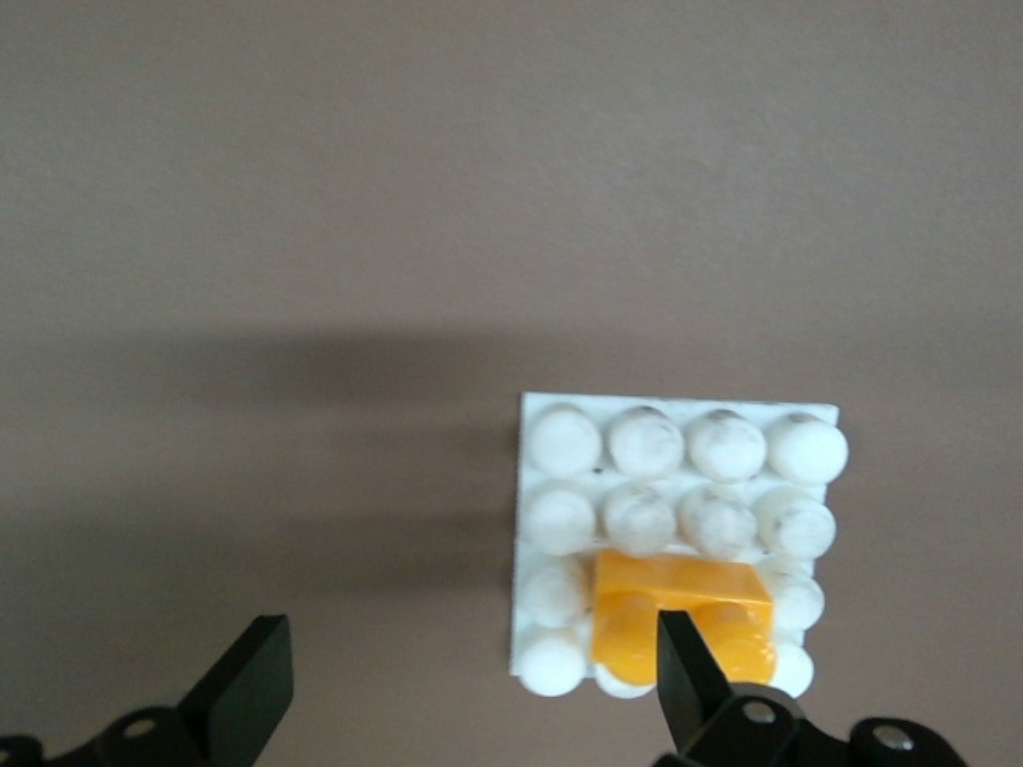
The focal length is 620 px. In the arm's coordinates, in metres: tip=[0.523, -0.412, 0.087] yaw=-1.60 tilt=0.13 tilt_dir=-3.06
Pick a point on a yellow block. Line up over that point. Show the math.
Yellow block: at (729, 606)
Where the gripper would land: (488, 487)
Error right in the image ≈ 0.088 m
Error up in the image ≈ -0.030 m
Image right, in the arm's axes = (cos(yaw), sin(yaw)) = (cos(-1.60), sin(-1.60)) = (-0.029, -1.000)
Image up, in the arm's axes = (-sin(yaw), cos(yaw)) = (1.000, -0.029)
Move = error right × image right + error up × image up = 0.088 × (-0.029, -1.000) + (-0.030) × (1.000, -0.029) = (-0.033, -0.087) m
Goal = tip + move = (0.523, -0.412) + (-0.033, -0.087) = (0.490, -0.499) m
Distance to move = √((-0.033)² + (-0.087)²) = 0.093 m
Lined up to begin with (within 0.02 m)? 0.093 ≥ 0.02, so no
